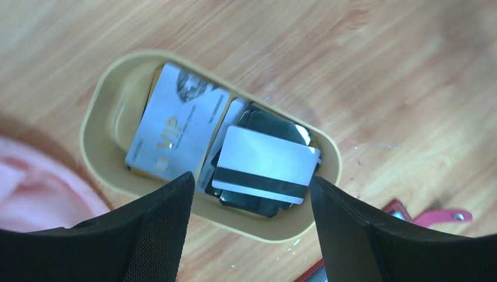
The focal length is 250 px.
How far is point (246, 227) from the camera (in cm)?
20.9
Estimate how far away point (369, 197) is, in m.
0.27
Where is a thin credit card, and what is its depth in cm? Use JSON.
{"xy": [187, 103], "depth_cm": 19.8}
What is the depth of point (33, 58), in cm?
18.3
